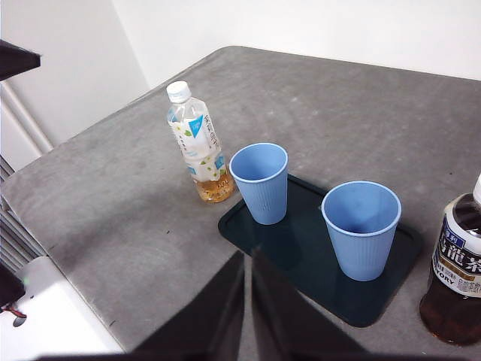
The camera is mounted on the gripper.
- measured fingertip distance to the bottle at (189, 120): 376 mm
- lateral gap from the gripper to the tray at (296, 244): 71 mm right
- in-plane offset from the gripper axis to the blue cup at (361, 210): 144 mm right; 117 mm down
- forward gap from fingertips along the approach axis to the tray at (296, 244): 312 mm
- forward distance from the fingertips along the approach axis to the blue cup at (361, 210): 277 mm
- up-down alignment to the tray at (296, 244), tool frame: 189 mm down
